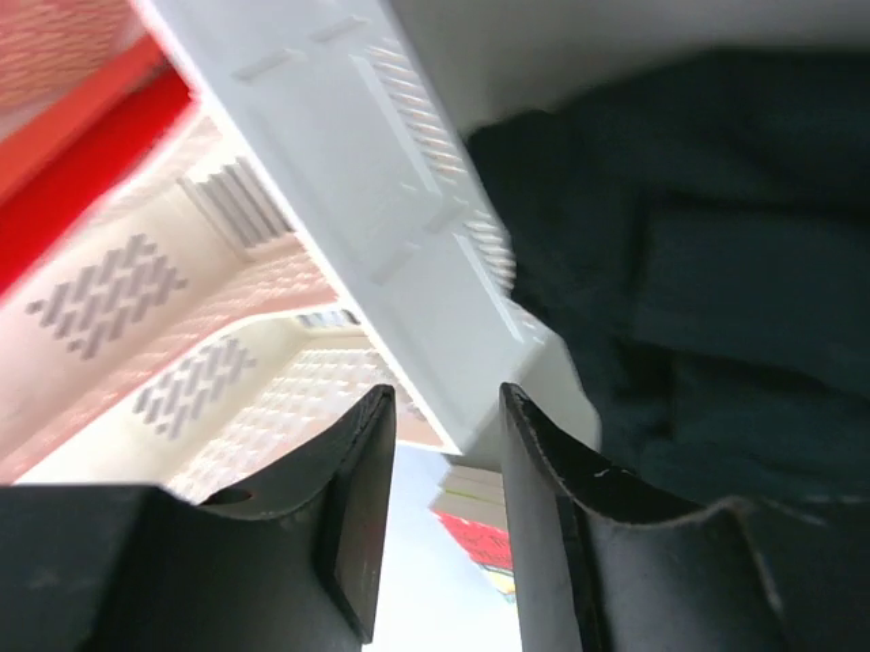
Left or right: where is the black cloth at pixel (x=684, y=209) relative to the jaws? right
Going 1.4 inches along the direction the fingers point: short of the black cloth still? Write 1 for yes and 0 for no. 1
